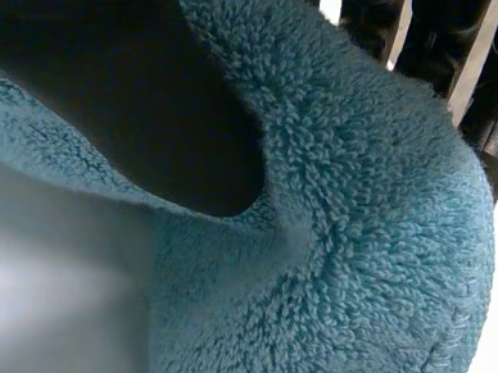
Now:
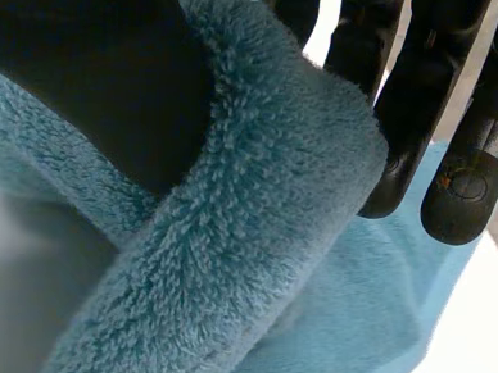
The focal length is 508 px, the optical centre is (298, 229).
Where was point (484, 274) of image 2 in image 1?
out of view
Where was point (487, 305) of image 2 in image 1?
out of view
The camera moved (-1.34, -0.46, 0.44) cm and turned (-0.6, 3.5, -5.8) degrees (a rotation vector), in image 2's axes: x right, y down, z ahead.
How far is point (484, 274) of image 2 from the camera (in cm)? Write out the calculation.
Match in image 1: out of view, so can't triangulate
Depth ≈ 56.3 cm
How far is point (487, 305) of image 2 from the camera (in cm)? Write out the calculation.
Match in image 1: out of view, so can't triangulate
Depth ≈ 52.0 cm
